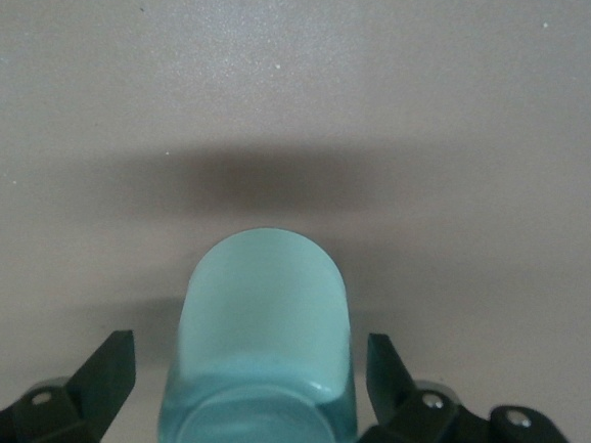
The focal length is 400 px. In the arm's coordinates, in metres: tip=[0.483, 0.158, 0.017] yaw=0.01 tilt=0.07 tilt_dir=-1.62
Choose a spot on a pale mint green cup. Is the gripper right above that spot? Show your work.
Pale mint green cup: pixel (266, 310)
Where the gripper would land: (257, 316)
Gap right in the picture ~ 0.007 m
Gap up in the picture ~ 0.033 m
Picture right, in the arm's axes = (cos(yaw), sin(yaw)) = (cos(0.01), sin(0.01)) = (1.000, 0.010)
Picture up, in the arm's axes = (-sin(yaw), cos(yaw)) = (-0.010, 1.000)
Move = gap right * picture right + gap up * picture up = 0.007 * (1.000, 0.010) + 0.033 * (-0.010, 1.000) = (0.007, 0.033) m
Target = tip + move = (0.483, 0.158) + (0.007, 0.033) = (0.490, 0.191) m
Distance to move = sqrt(0.007**2 + 0.033**2) = 0.034 m
Lined up (within 0.02 m)? 0.034 >= 0.02, so no
